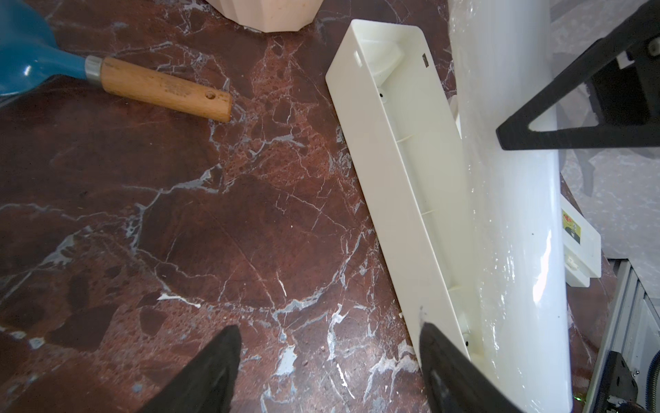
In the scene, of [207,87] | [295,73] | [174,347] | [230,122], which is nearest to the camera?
[174,347]

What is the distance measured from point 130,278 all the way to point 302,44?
0.828ft

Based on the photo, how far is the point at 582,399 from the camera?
0.327m

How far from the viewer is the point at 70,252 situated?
14.5cm

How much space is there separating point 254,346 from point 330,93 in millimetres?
232

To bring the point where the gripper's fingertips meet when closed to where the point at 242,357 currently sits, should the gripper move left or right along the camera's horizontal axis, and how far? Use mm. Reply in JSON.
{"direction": "left", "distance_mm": 64}

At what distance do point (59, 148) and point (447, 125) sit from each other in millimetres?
305

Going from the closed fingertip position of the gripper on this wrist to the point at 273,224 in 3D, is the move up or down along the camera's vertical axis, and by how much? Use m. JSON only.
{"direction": "up", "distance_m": 0.035}

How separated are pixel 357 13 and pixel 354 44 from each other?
142mm

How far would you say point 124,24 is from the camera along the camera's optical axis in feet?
0.601

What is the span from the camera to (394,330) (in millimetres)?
227

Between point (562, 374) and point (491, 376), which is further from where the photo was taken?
point (491, 376)

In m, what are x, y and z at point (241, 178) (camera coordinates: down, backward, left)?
(-0.021, -0.197, 0.074)

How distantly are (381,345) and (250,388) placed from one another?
11.8 centimetres

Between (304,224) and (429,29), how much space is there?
14.05 inches

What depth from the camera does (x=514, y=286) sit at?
0.549 ft

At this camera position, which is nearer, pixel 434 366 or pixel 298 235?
pixel 434 366

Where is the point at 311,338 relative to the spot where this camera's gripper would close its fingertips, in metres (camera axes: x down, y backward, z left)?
(0.054, -0.099, 0.014)

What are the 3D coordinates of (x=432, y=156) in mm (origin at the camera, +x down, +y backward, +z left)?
(-49, -246, -111)

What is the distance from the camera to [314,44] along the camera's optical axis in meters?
0.258

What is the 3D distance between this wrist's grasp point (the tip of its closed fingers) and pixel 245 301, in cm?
10.7

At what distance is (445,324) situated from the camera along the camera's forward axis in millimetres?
192

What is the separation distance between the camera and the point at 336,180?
0.234 m

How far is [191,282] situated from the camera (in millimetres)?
167

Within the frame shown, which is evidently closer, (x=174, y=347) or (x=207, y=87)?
(x=174, y=347)

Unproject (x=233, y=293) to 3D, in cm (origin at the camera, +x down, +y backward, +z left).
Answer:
(6.3, -17.7, 7.3)

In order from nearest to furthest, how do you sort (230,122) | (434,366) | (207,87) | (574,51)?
1. (434,366)
2. (207,87)
3. (230,122)
4. (574,51)
